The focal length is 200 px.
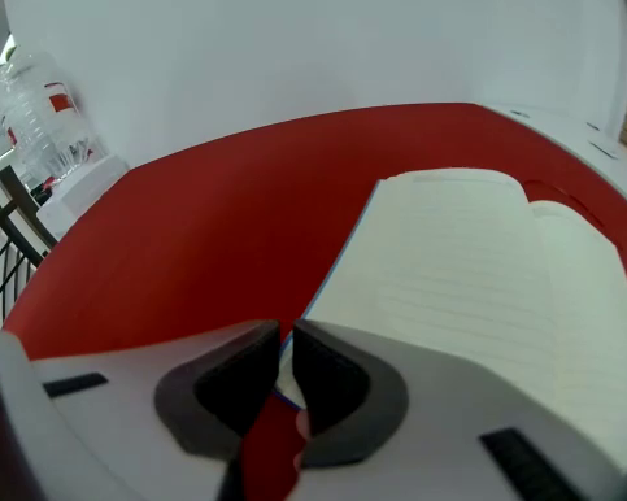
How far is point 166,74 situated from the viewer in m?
0.305

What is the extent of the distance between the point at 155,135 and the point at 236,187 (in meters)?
0.484

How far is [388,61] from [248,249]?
56.9cm

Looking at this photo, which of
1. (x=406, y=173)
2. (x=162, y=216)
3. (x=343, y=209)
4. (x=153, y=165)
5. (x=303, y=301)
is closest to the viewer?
(x=303, y=301)

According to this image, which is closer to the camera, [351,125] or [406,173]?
[406,173]

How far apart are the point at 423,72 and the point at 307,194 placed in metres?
0.529

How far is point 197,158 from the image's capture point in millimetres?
393

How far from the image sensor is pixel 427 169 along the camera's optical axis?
22.9 centimetres

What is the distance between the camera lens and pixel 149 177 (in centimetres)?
38.9

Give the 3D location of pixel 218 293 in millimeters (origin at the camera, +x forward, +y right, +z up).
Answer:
(159, -81, -40)

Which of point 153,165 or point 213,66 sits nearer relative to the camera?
point 213,66

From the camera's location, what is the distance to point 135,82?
0.953ft

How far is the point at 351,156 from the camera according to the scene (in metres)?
0.276

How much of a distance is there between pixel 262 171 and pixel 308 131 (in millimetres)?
178

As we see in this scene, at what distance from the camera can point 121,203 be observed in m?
0.320

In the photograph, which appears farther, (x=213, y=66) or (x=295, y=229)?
(x=213, y=66)

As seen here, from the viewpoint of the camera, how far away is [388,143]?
28.9cm

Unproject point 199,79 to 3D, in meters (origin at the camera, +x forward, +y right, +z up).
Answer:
(0.339, -0.286, 0.445)

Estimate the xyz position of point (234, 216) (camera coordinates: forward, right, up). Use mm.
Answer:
(224, -96, 41)

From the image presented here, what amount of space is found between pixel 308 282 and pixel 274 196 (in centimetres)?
12.9

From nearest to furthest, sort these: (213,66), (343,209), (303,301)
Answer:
(303,301) < (343,209) < (213,66)

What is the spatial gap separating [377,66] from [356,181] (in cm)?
41.4

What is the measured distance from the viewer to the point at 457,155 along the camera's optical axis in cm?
24.3
